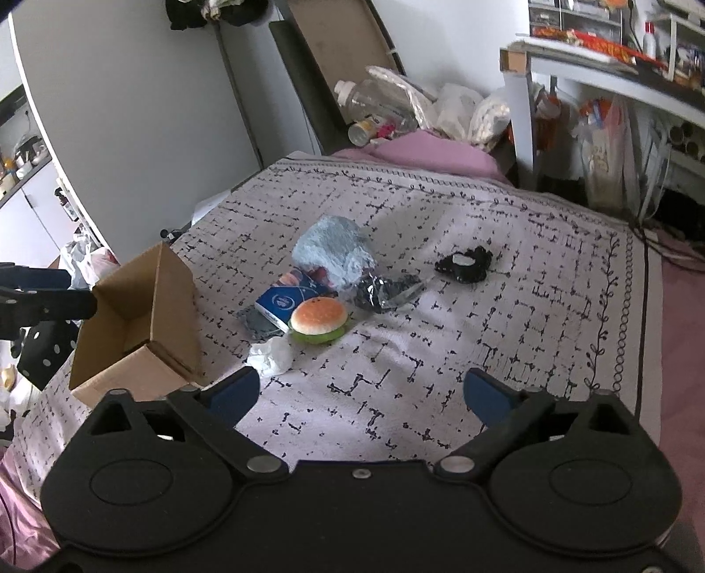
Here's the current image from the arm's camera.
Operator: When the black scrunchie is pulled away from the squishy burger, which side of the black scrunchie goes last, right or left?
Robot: Left
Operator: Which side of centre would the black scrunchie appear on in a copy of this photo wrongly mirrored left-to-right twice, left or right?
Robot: Right
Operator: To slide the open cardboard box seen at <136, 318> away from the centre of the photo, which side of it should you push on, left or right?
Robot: Right
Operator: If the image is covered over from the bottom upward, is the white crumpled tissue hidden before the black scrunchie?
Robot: Yes
